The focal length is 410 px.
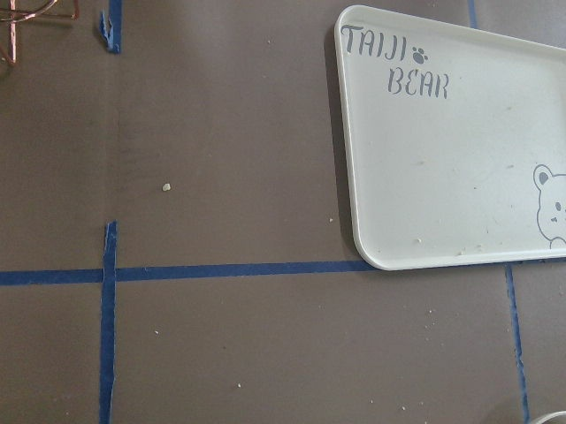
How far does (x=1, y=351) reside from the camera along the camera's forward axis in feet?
0.883

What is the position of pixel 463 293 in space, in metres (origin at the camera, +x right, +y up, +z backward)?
(0.183, -0.080, -0.417)

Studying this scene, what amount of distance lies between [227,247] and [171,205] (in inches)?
2.22

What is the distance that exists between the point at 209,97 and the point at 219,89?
0.042 ft

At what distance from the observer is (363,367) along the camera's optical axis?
0.363 metres

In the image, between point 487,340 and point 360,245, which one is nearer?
point 360,245

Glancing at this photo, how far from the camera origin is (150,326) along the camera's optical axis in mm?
305

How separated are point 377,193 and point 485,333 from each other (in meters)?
0.184

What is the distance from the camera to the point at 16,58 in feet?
0.985

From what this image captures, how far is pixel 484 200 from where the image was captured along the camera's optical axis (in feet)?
1.463

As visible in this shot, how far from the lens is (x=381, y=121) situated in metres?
0.412

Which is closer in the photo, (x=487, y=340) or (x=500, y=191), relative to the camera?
(x=487, y=340)

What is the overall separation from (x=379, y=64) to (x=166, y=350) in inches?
13.26

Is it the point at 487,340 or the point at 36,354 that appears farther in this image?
the point at 487,340

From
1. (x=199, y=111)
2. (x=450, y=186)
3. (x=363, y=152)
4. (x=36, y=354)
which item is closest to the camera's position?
(x=36, y=354)

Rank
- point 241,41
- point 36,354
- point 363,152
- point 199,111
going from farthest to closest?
1. point 363,152
2. point 241,41
3. point 199,111
4. point 36,354

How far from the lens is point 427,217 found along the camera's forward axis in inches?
16.30

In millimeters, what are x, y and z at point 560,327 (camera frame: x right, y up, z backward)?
(311, -127, -460)

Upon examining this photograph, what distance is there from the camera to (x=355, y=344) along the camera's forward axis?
364 millimetres

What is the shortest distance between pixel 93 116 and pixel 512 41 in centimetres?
48.1

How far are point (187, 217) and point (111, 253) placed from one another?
62 mm

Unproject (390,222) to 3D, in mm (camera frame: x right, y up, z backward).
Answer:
(103, -7, -396)

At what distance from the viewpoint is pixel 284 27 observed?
1.276 ft
